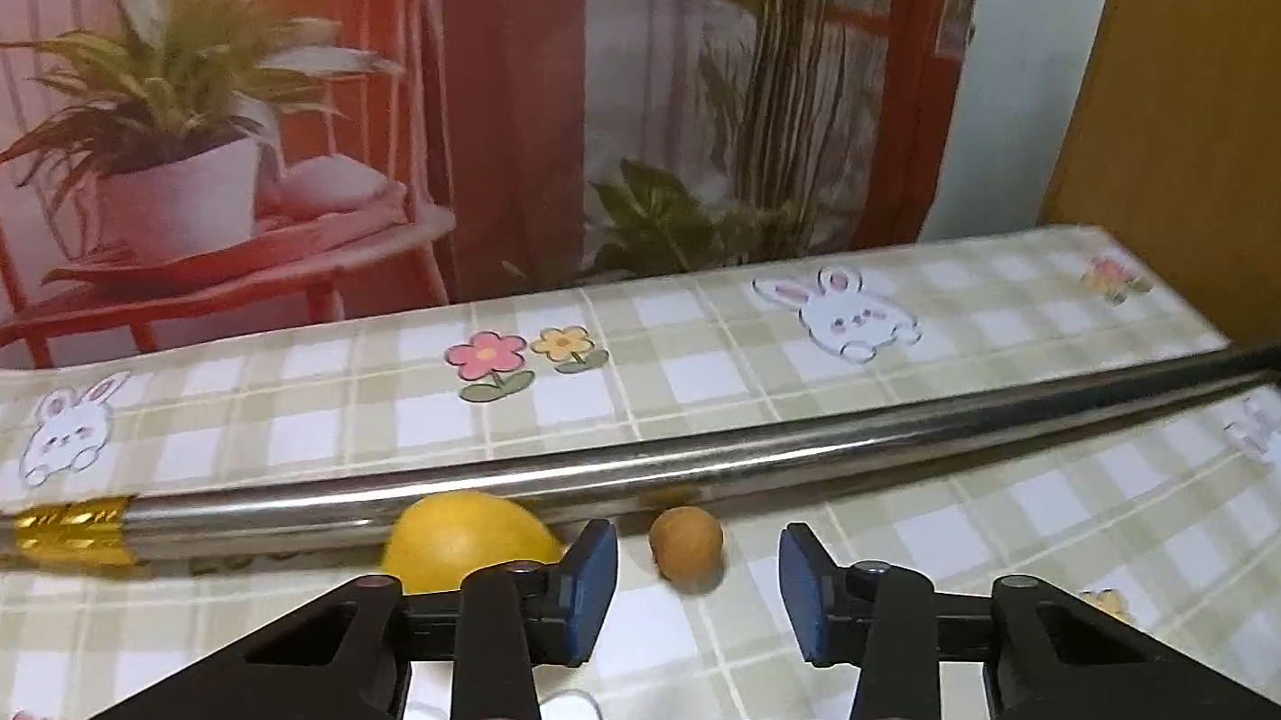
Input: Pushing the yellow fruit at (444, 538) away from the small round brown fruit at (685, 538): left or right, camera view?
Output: Left.
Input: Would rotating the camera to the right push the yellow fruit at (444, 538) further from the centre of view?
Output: Yes.
